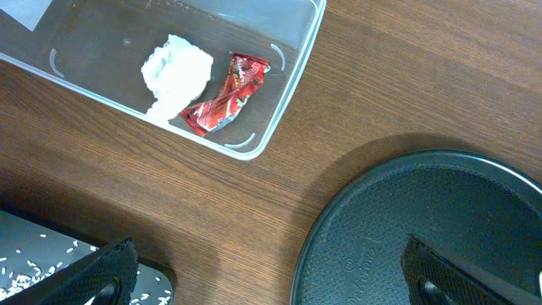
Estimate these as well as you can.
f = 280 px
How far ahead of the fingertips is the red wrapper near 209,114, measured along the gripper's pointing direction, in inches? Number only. 8.5
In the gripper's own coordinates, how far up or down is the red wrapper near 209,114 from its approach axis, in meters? 0.022 down
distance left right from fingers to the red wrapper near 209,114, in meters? 0.067 to the left
